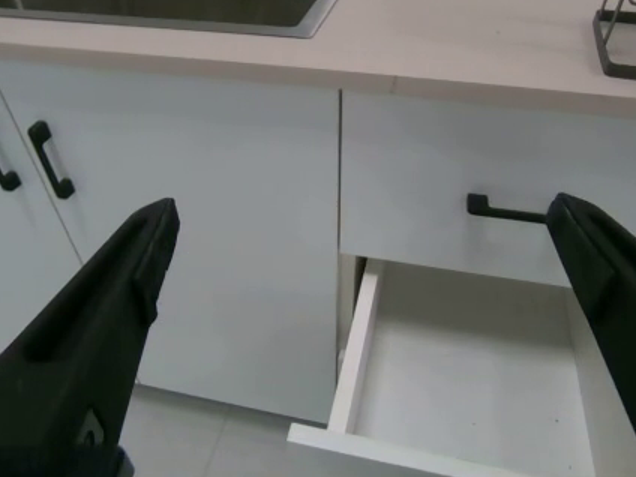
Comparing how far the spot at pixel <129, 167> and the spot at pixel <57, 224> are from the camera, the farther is the spot at pixel <57, 224>.
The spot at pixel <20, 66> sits 53.2cm from the camera.
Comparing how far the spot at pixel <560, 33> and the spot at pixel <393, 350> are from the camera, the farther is the spot at pixel <393, 350>.
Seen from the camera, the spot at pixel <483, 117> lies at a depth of 45.0cm.
